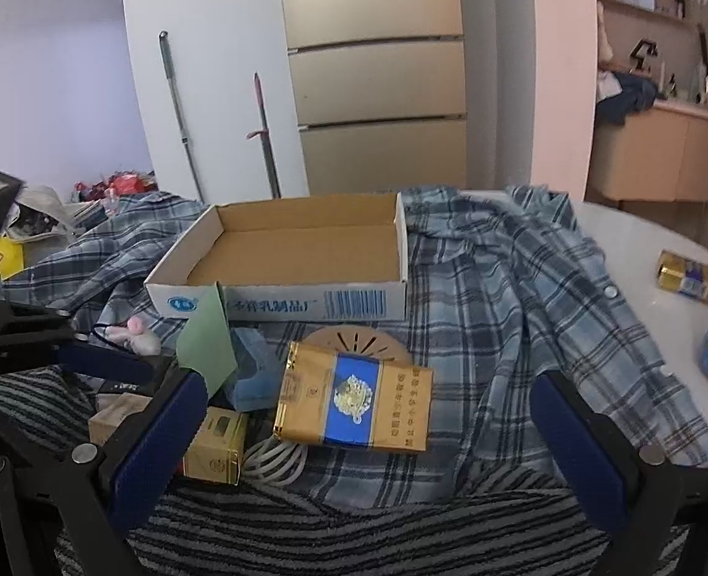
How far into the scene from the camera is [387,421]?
8.07 inches

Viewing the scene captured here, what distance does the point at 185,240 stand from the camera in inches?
15.83

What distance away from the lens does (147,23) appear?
4.233 ft

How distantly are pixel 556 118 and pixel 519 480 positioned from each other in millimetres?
1285

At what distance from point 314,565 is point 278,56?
171.0cm

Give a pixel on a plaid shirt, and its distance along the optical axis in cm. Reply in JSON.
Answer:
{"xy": [523, 318], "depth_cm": 28.5}

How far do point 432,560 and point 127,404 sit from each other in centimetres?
19.8

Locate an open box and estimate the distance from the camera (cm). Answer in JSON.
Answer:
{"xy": [299, 250], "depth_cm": 43.3}

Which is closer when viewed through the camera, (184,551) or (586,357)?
(184,551)

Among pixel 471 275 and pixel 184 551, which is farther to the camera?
pixel 471 275

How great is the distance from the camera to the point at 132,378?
195 mm

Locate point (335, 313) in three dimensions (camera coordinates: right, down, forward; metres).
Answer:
(-0.015, 0.022, 0.318)

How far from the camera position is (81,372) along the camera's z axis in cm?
17.4

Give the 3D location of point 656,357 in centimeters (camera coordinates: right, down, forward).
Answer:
(24.1, 6.1, 23.4)

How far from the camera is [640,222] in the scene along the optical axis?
41.7cm

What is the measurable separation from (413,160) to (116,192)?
2.495 metres

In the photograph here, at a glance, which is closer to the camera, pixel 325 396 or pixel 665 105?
pixel 325 396

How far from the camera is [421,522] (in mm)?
145

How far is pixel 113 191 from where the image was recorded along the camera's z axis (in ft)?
7.981
